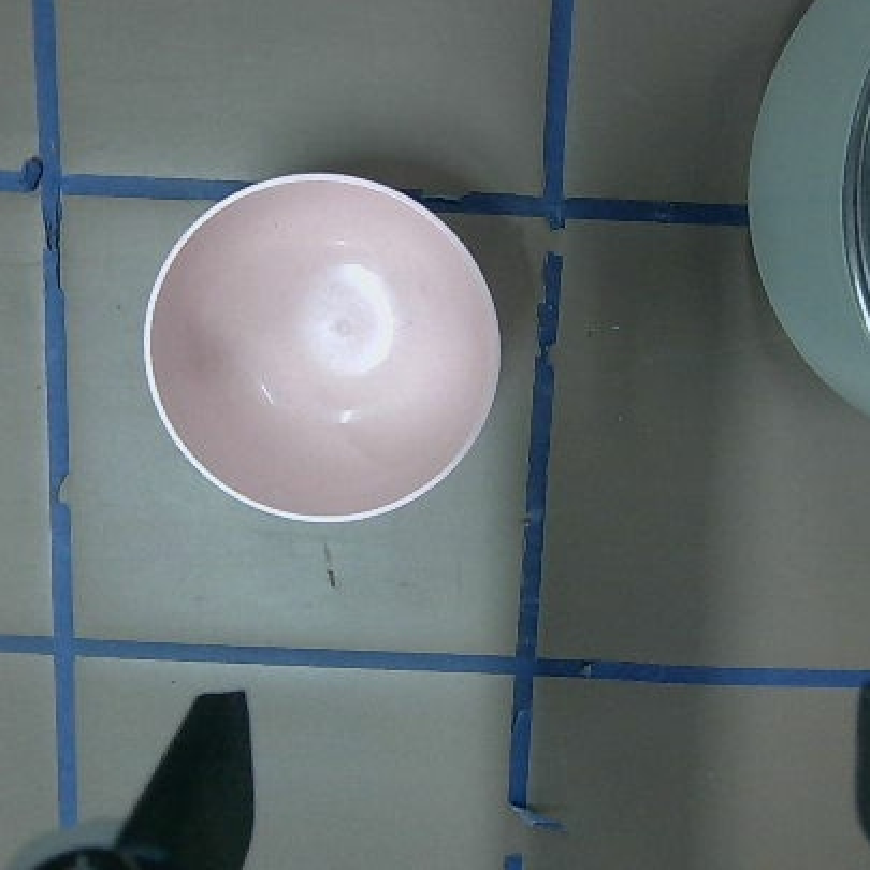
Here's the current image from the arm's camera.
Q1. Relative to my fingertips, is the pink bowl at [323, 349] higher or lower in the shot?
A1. higher

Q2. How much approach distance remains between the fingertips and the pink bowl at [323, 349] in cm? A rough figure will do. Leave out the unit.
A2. 32

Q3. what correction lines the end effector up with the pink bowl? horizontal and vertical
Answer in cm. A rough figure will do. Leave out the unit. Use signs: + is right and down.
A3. [-8, -3]

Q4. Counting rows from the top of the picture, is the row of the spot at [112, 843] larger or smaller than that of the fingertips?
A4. larger

